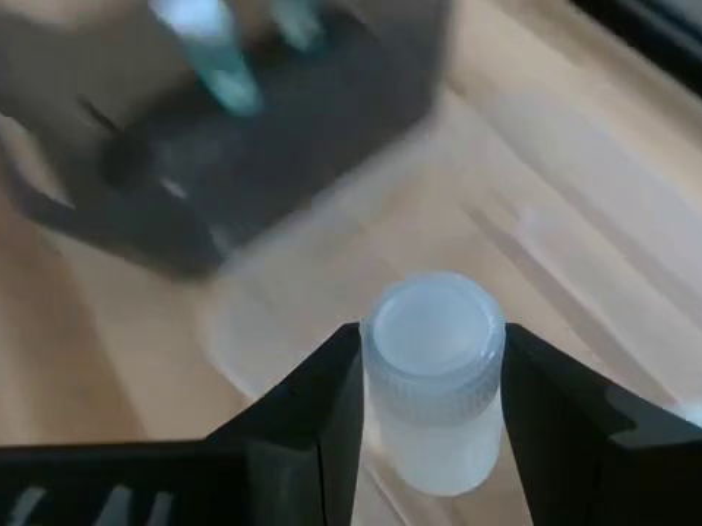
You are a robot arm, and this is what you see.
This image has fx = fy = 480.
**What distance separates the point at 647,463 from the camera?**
around 49 mm

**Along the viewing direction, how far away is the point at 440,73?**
around 261 mm

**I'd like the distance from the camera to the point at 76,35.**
around 236 mm

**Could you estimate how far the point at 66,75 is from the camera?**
around 243 mm

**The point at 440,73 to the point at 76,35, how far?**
around 182 mm

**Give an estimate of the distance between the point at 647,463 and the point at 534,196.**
around 192 mm

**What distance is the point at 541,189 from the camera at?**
around 225 mm

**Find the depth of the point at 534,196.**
around 225 mm

